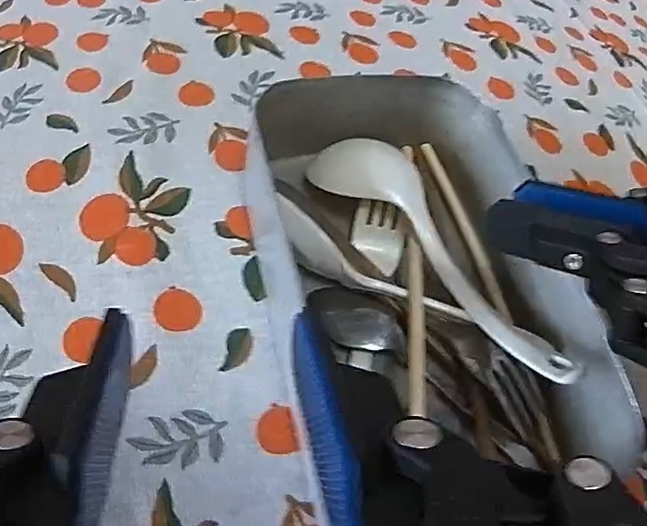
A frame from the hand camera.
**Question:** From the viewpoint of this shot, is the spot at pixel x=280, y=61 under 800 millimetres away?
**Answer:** yep

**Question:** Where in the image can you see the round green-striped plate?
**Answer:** not in the image

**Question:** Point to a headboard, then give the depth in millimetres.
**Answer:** no headboard in this image

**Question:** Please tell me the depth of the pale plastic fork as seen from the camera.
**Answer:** 272 millimetres

